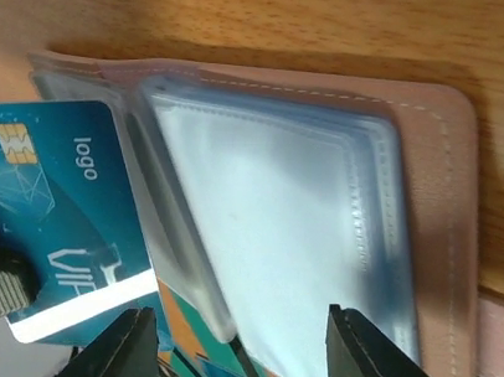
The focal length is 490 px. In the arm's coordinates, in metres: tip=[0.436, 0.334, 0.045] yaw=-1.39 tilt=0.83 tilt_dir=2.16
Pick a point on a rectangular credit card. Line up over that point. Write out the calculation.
Rectangular credit card: pixel (34, 179)
Spot straight below the gripper: (301, 277)
Offset right in the picture ≈ -0.063 m
Offset up in the picture ≈ 0.004 m
Picture right, in the arm's axes = (cos(yaw), sin(yaw)) = (cos(-1.39), sin(-1.39)) = (0.180, -0.984)
Picture up, in the arm's axes = (-sin(yaw), cos(yaw)) = (0.984, 0.180)
Move = offset right · picture right + offset up · picture up = -0.063 · (0.180, -0.984) + 0.004 · (0.984, 0.180) = (-0.007, 0.063) m
Target = tip + move = (0.436, 0.334) + (-0.007, 0.063) = (0.429, 0.397) m
Length of the move = √((-0.007)² + 0.063²) = 0.063 m
Lined up before the move (within 0.02 m)? 0.063 ≥ 0.02, so no
